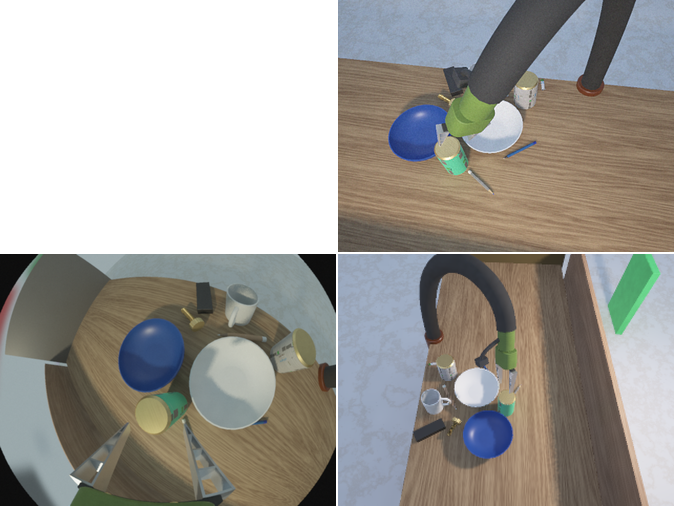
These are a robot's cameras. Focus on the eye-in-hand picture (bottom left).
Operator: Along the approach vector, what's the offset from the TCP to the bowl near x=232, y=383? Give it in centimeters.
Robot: 9.9cm
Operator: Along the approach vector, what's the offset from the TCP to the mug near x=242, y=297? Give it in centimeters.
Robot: 9.8cm
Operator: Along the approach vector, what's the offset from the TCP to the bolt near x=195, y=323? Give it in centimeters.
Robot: 13.0cm
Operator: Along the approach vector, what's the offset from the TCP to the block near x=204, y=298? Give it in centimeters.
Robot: 15.5cm
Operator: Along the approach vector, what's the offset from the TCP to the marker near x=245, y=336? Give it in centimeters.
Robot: 10.1cm
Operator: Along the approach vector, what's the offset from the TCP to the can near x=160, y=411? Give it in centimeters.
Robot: 2.8cm
